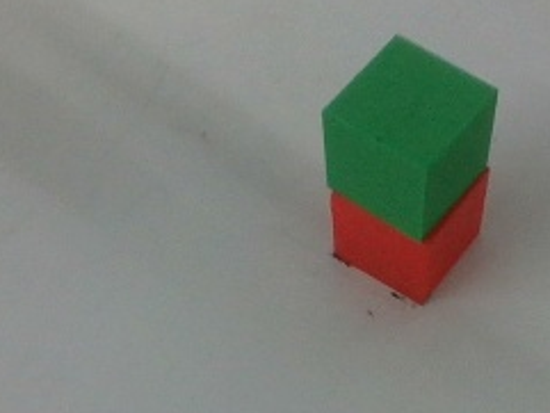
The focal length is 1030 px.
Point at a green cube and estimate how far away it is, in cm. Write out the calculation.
Position in the image: (411, 112)
Endpoints: (363, 205), (450, 64)
Apparent size = √((450 - 363)² + (205 - 64)²) = 166 px
Real size ≈ 6.7 cm
Depth = focal length × real size / apparent size = 1030 × 6.7 / 166 = 41.6 cm
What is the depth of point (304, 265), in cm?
48.9
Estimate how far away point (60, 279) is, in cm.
48.4
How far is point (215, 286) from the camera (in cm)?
48.2
